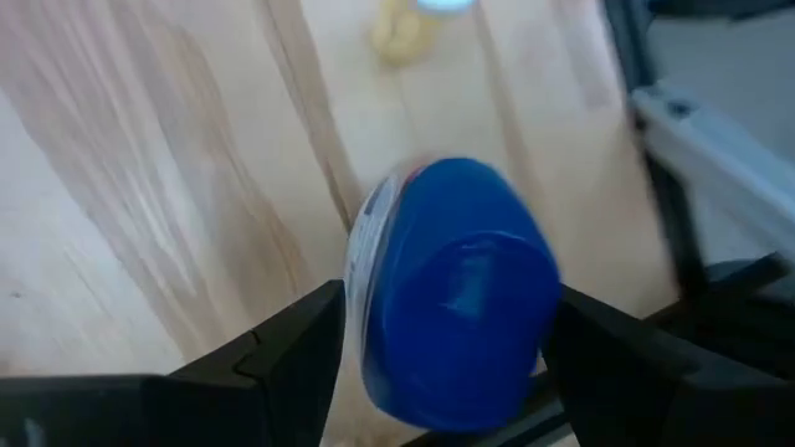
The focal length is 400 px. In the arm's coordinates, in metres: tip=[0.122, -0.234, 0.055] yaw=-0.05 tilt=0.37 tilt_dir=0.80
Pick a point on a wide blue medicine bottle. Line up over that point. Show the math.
Wide blue medicine bottle: at (454, 292)
Where the gripper would land: (438, 297)
Gap right in the picture: about -0.006 m, after correcting for the viewing angle (in raw pixels, the point is right of the landing spot)
Gap up in the picture: about 0.008 m
Picture right, in the arm's axes = (cos(yaw), sin(yaw)) = (cos(-0.05), sin(-0.05)) = (0.999, -0.050)
Picture up, in the arm's axes = (-sin(yaw), cos(yaw)) = (0.050, 0.999)
Move = gap right * picture right + gap up * picture up = -0.006 * (0.999, -0.050) + 0.008 * (0.050, 0.999) = (-0.006, 0.008) m
Goal = tip + move = (0.122, -0.234) + (-0.006, 0.008) = (0.116, -0.226) m
Distance to move = sqrt((-0.006)^2 + 0.008^2) = 0.010 m
Lined up before the move (within 0.02 m)? 0.010 < 0.02, so yes
